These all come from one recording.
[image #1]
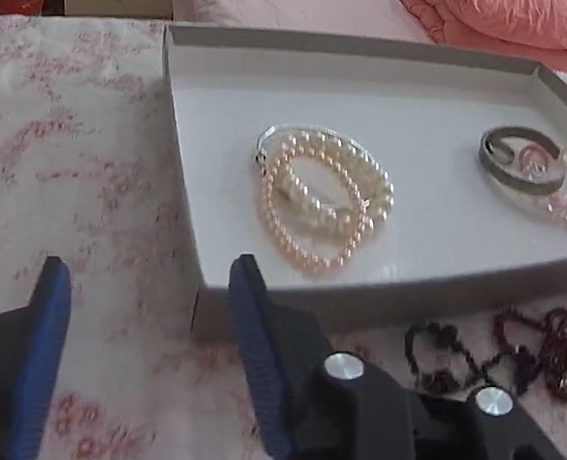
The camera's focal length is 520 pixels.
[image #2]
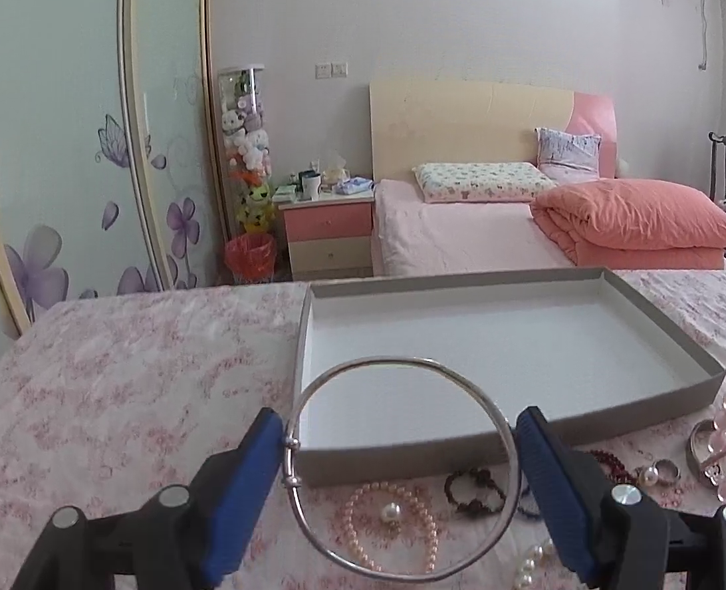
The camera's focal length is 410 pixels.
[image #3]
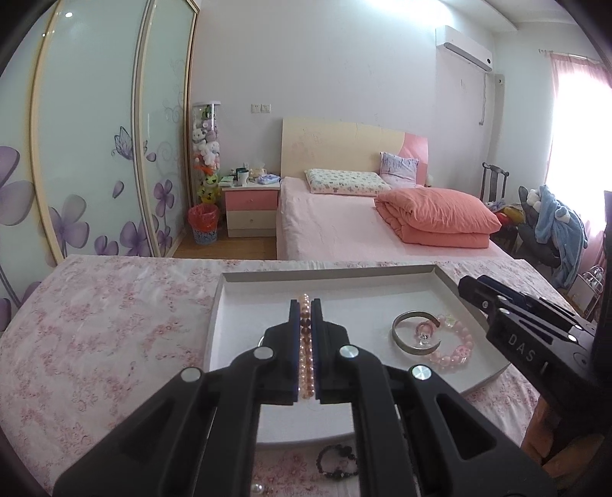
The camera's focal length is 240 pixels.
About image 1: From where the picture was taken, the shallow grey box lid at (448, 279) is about 0.194m away.
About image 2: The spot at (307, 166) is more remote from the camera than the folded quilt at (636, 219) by 1.147m.
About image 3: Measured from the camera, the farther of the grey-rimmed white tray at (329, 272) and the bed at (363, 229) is the bed.
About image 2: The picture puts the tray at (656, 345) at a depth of 0.302m.
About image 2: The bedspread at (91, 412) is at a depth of 0.286m.
